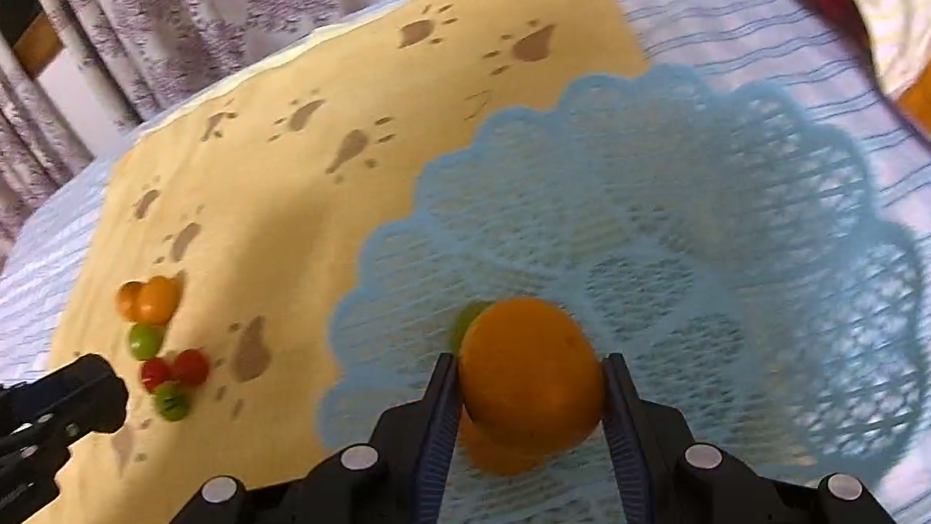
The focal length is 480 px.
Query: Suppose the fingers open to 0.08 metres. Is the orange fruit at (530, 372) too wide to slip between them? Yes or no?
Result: no
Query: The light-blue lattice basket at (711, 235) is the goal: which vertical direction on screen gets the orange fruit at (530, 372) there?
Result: up
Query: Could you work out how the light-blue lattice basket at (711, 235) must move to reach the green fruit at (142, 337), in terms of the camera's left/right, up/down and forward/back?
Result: left 0.362 metres, down 0.071 metres and forward 0.081 metres
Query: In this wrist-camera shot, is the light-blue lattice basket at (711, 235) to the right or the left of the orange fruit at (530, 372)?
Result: right
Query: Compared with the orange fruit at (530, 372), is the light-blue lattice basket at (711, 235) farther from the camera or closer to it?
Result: farther
